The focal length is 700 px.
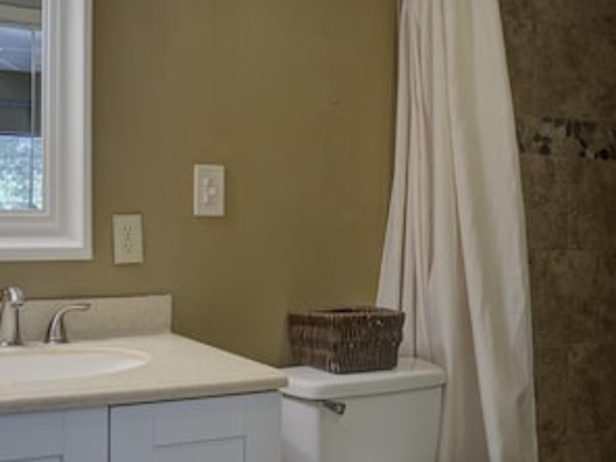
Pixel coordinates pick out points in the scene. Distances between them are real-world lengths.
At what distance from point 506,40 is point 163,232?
4.15ft

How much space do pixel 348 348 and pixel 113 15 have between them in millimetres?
965

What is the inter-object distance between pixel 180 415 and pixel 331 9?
1261mm

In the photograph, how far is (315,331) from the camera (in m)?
1.73

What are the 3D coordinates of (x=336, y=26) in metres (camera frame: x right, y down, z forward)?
(0.06, -0.55, 1.98)

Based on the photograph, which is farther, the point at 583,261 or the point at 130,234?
the point at 583,261

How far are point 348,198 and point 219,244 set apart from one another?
408 millimetres

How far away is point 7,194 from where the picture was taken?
1.52 meters

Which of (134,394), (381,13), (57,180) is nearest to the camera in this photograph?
(134,394)

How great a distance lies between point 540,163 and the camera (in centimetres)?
237

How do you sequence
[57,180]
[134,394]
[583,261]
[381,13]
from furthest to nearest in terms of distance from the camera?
1. [583,261]
2. [381,13]
3. [57,180]
4. [134,394]

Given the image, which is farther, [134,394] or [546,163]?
[546,163]

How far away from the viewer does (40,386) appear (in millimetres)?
1056

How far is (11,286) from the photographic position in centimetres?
148

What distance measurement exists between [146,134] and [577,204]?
1.47 meters

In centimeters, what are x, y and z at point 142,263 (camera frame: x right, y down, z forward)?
(-40, 8, 166)

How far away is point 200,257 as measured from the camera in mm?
1739

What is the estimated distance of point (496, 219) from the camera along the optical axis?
1.90m

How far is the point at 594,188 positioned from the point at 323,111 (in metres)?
1.06

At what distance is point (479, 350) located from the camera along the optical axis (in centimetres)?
185

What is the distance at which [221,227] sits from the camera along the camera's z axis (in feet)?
5.81

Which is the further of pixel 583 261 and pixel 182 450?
pixel 583 261

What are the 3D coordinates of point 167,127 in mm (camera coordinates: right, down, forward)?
(-347, -252, 1705)
